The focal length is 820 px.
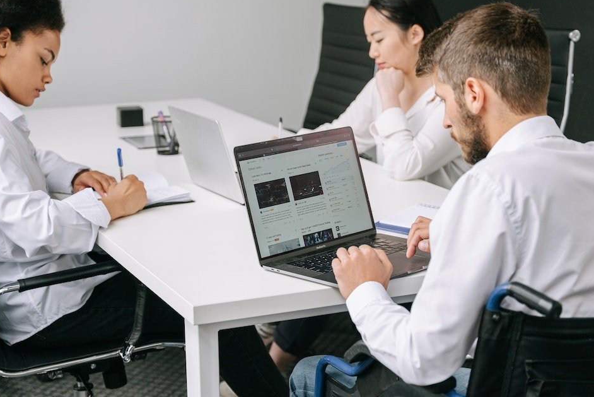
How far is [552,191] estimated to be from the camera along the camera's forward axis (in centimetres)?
120

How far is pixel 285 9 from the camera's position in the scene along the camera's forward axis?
4.27 meters

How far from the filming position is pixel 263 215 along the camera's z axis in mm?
1649

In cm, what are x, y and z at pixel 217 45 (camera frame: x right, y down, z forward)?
(-41, -78, 417)

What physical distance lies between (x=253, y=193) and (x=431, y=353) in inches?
22.4

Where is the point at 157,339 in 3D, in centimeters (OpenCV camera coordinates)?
(-32, 33, 191)

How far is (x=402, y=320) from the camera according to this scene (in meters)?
1.31

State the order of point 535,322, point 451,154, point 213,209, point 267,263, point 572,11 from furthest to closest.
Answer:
point 572,11 > point 451,154 > point 213,209 > point 267,263 > point 535,322

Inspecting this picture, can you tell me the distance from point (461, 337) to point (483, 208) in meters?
0.20

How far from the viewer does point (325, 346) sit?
292cm

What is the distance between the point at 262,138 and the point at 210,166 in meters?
0.70

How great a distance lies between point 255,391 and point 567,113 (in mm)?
1336

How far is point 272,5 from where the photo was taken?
4238 mm

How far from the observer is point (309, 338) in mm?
2453

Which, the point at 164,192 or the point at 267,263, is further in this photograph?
the point at 164,192

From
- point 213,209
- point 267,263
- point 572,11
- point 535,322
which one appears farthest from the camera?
point 572,11

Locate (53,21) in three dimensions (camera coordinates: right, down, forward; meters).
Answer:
(-0.61, -0.44, 2.04)

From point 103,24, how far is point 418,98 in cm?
187

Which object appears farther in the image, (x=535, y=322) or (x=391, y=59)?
(x=391, y=59)

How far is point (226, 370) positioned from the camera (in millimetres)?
2011

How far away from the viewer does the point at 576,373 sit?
118 cm

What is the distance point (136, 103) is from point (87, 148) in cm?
121

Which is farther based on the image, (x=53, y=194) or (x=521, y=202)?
(x=53, y=194)
